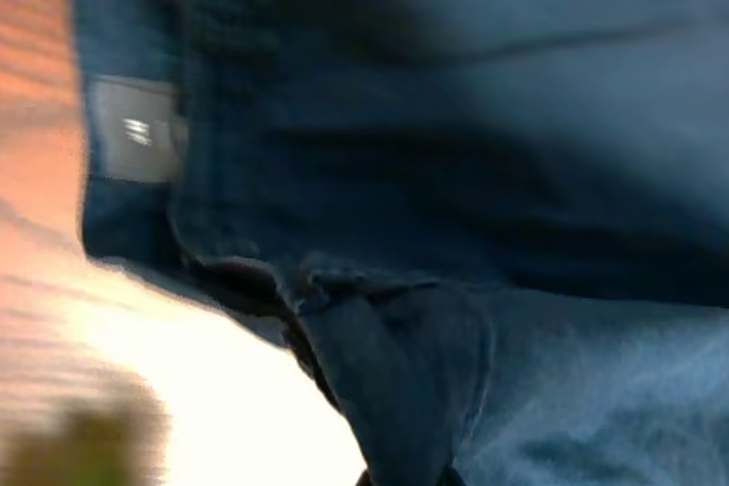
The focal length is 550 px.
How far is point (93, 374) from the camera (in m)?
0.24
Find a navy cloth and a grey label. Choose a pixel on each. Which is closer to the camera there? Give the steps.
Navy cloth: pixel (550, 195), depth ≈ 29.6 cm
Grey label: pixel (133, 103), depth ≈ 22.0 cm
Depths: 22.0 < 29.6
Closer: grey label
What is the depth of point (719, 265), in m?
0.35
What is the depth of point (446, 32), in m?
0.26
